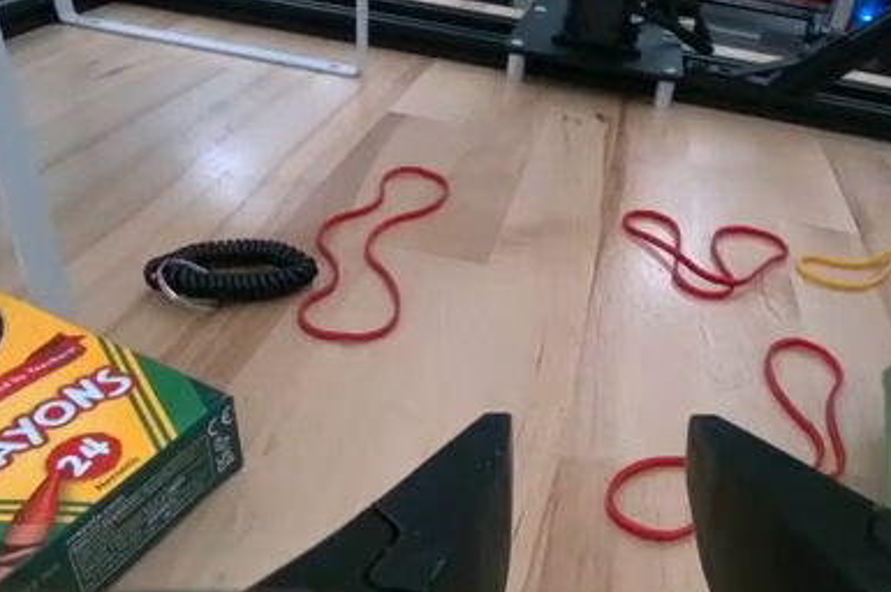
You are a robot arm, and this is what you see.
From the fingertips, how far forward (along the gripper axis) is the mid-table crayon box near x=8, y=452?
5.8 centimetres
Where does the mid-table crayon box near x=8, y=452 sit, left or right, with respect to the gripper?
left
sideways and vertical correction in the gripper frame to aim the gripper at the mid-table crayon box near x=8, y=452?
left 13.6 centimetres, down 3.4 centimetres
